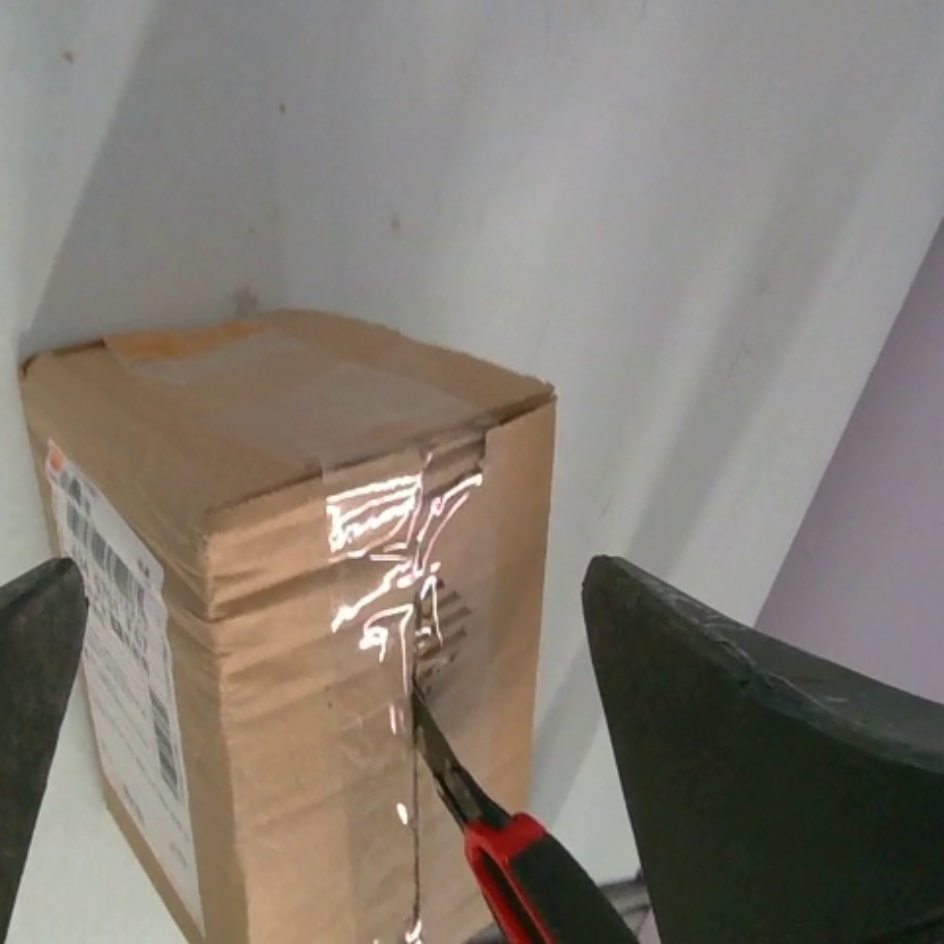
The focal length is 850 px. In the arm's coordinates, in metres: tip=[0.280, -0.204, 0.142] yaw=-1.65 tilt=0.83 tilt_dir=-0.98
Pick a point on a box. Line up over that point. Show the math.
Box: at (295, 461)
Where the gripper would land: (287, 547)
Gap right in the image ≈ 0.008 m
Gap up in the image ≈ 0.013 m
Image right, in the arm's axes = (cos(yaw), sin(yaw)) = (cos(-1.65), sin(-1.65)) = (-0.079, -0.997)
Image up, in the arm's axes = (-sin(yaw), cos(yaw)) = (0.997, -0.079)
Move = gap right · image right + gap up · image up = 0.008 · (-0.079, -0.997) + 0.013 · (0.997, -0.079) = (0.012, -0.009) m
Target = tip + move = (0.280, -0.204) + (0.012, -0.009) = (0.292, -0.213) m
Length of the move = √(0.012² + (-0.009)²) = 0.015 m
Already lined up (within 0.02 m)? 0.015 < 0.02, so yes
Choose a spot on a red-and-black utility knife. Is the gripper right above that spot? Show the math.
Red-and-black utility knife: at (551, 909)
Where the gripper would land: (287, 547)
Gap right in the image ≈ 0.032 m
Gap up in the image ≈ -0.081 m
Image right, in the arm's axes = (cos(yaw), sin(yaw)) = (cos(-1.65), sin(-1.65)) = (-0.079, -0.997)
Image up, in the arm's axes = (-sin(yaw), cos(yaw)) = (0.997, -0.079)
Move = gap right · image right + gap up · image up = 0.032 · (-0.079, -0.997) + (-0.081) · (0.997, -0.079) = (-0.083, -0.026) m
Target = tip + move = (0.280, -0.204) + (-0.083, -0.026) = (0.197, -0.230) m
Length of the move = √((-0.083)² + (-0.026)²) = 0.087 m
Lined up (within 0.02 m)? 0.087 ≥ 0.02, so no
